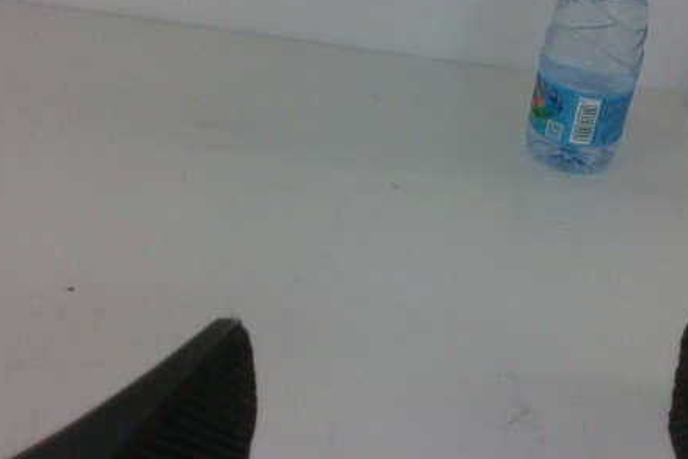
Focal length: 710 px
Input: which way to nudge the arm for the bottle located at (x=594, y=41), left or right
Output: Right
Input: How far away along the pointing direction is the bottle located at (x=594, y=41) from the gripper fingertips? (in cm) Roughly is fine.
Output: Approx. 35 cm
